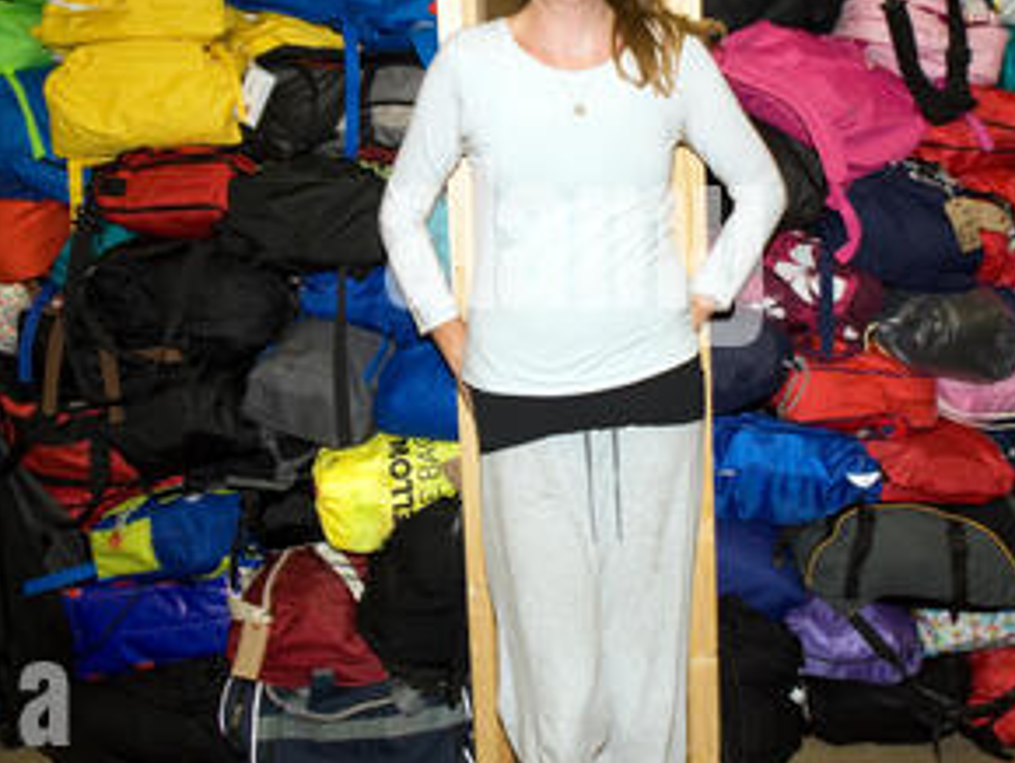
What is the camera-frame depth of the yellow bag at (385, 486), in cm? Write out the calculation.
Opposite edges: (311, 485), (459, 485)
Real size parallel to the image plane ≈ 37.0 cm
Apparent size = 459 − 311 = 148 px
Focal length ≈ 800 px
Distance = focal length × real size ÷ apparent size = 800 × 37.0 ÷ 148 = 200.0 cm
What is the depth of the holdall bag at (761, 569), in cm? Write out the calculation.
Opposite edges: (762, 525), (762, 613)
Real size parallel to the image plane ≈ 22.5 cm
Apparent size = 613 − 525 = 88 px
Distance = focal length × real size ÷ apparent size = 800 × 22.5 ÷ 88 = 204.5 cm
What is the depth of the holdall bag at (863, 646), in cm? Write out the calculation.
Opposite edges: (790, 632), (922, 646)
Real size parallel to the image plane ≈ 34.3 cm
Apparent size = √((922 − 790)² + (646 − 632)²) = 133 px
Distance = focal length × real size ÷ apparent size = 800 × 34.3 ÷ 133 = 206.3 cm
